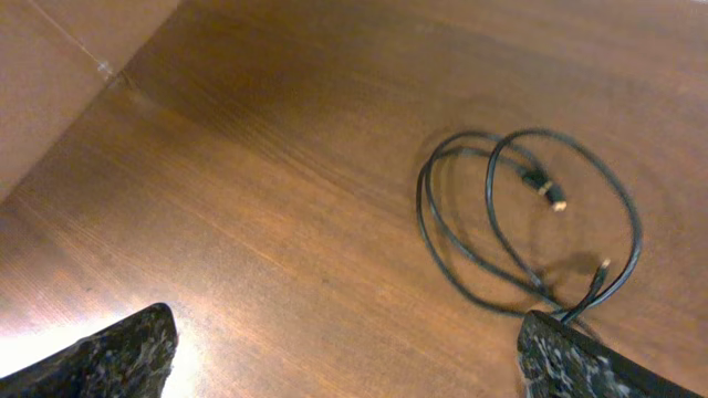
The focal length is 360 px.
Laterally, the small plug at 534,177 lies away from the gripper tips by 19 centimeters to the right.
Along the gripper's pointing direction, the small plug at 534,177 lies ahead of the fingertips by 28 centimeters.
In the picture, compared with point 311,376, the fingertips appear higher.
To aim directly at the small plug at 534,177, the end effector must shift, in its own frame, down.
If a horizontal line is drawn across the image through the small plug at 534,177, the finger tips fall below it.
